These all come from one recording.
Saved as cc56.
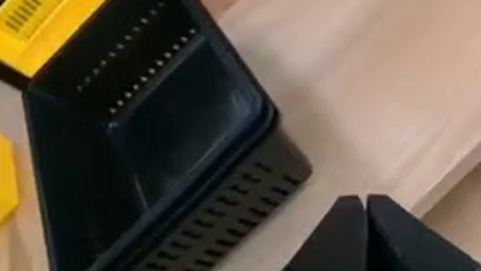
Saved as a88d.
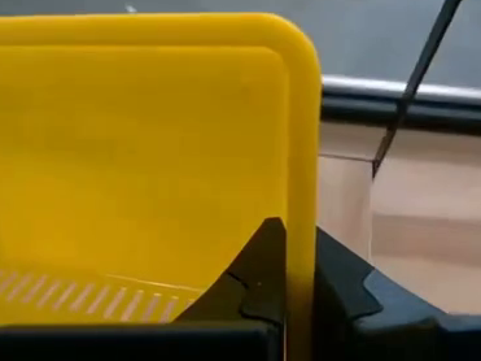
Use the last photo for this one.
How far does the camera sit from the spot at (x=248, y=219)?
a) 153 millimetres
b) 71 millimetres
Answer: a)
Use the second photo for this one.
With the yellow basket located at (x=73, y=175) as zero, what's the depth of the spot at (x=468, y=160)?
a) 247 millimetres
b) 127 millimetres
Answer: b)
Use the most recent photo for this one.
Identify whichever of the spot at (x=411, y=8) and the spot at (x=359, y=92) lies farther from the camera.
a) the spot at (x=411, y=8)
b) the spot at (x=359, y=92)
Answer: a)
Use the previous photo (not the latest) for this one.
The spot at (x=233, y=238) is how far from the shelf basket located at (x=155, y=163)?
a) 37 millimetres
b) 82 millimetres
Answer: b)
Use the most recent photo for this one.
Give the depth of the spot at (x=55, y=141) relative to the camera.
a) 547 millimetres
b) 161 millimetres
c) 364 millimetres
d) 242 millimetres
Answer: b)
